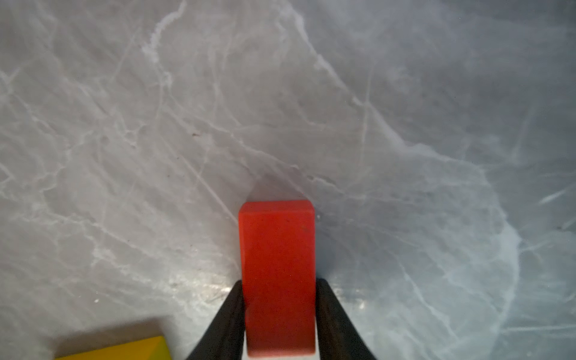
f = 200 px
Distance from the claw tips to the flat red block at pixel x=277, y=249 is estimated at 2.7 centimeters.
